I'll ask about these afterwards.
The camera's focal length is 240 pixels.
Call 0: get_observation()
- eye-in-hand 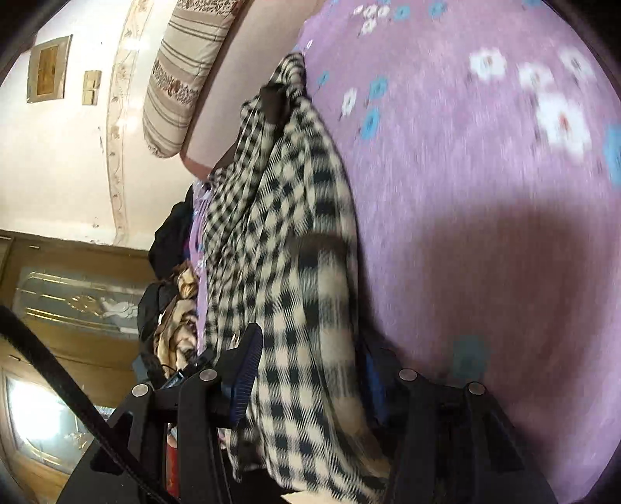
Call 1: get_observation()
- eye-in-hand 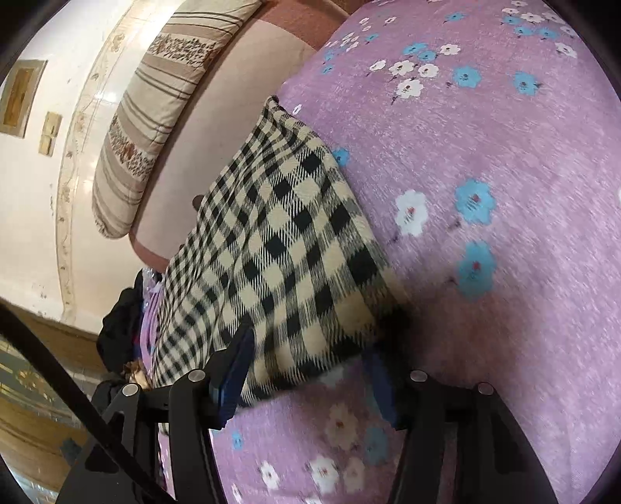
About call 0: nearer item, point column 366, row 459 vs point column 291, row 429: Point column 366, row 459
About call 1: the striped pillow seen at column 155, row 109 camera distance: 13.2 in
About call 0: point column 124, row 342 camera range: 39.9 in
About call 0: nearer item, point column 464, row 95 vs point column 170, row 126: Point column 464, row 95
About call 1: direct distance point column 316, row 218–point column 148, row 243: 23.1 in
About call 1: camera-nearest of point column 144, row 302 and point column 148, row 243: Point column 148, row 243
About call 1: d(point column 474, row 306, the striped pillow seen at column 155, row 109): 22.4 in
